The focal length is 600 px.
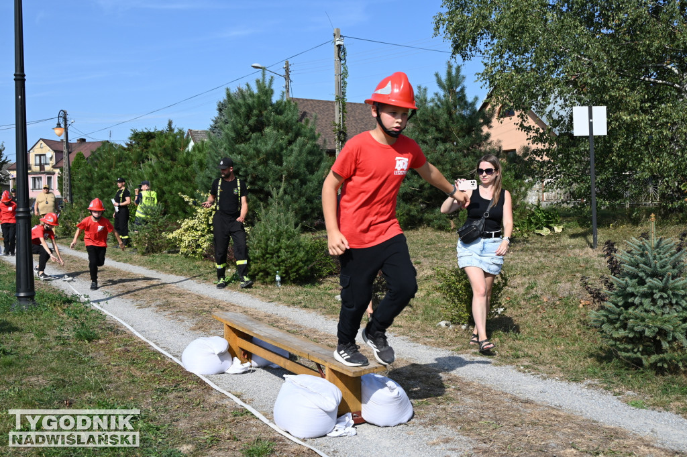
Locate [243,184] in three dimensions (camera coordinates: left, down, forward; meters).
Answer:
(1.80, -0.80, 10.77)

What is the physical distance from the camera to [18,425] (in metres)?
4.02

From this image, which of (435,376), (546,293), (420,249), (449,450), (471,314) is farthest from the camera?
(420,249)

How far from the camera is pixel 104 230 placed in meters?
11.1

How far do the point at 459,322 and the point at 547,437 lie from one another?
3.46 metres

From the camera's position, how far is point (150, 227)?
56.3 feet

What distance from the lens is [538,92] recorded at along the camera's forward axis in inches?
562

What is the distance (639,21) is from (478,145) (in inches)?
263

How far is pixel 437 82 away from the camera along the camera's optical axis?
19.0m

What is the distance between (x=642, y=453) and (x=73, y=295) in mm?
8653

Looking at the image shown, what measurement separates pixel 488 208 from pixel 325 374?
2.58 meters

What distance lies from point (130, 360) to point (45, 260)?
24.2ft

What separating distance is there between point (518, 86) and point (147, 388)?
466 inches

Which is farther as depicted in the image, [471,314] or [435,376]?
[471,314]

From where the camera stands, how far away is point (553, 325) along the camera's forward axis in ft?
24.1

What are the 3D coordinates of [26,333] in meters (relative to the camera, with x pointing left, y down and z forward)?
(3.66, 1.22, 6.93)

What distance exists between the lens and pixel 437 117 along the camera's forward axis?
1884 centimetres

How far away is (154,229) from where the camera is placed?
56.3 ft

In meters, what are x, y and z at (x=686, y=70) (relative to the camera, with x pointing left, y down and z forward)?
(-7.61, -3.50, 13.30)

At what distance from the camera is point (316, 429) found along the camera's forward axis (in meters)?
3.96

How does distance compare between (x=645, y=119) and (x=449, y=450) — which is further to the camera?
(x=645, y=119)

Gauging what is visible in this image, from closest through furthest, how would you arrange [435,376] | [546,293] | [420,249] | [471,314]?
[435,376]
[471,314]
[546,293]
[420,249]

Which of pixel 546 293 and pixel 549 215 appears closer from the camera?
pixel 546 293
